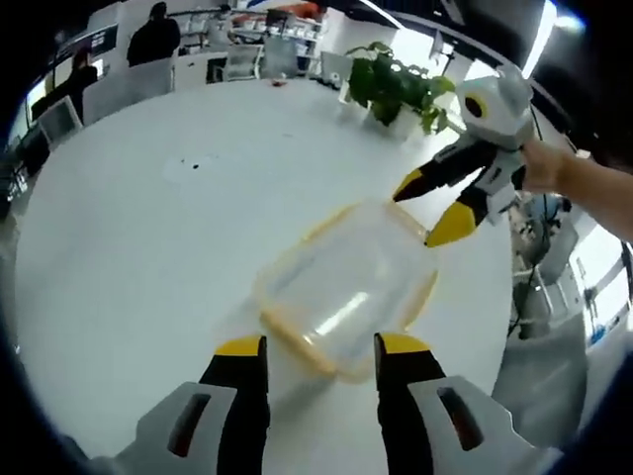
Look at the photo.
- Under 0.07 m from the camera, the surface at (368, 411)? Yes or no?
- no
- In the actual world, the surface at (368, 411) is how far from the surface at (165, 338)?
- Around 0.205 m.
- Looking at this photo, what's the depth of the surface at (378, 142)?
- 0.528 m or so.
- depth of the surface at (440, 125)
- Depth: 0.568 m.
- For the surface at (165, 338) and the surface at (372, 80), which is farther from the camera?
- The surface at (372, 80), it's more distant.
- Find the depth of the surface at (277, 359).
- 0.164 m from the camera.
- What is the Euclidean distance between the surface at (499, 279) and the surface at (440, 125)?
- About 0.539 m.
